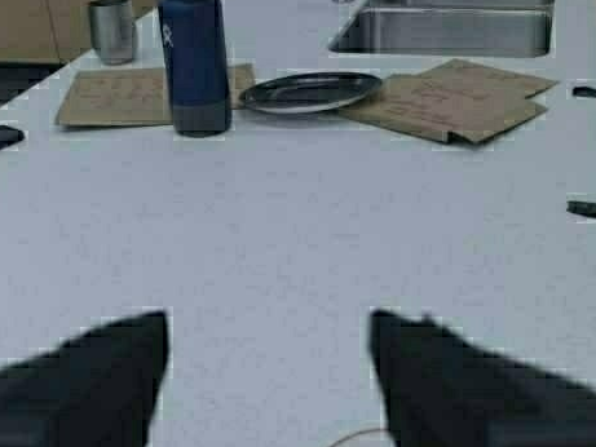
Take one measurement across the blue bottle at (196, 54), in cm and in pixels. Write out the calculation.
True size ≈ 8.1 cm
Endpoints: (164, 58), (225, 52)
Size in the image = sqrt((225 - 164)^2 + (58 - 52)^2) = 61 px
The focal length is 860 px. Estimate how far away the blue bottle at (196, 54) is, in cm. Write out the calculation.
Depth = focal length * true size / size in the image = 860 * 8.1 / 61 = 114.2 cm
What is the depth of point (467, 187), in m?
0.997
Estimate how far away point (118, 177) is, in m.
1.094
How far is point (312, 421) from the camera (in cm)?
67.6
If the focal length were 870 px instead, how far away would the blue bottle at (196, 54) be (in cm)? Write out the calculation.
Depth = focal length * true size / size in the image = 870 * 8.1 / 61 = 115.5 cm
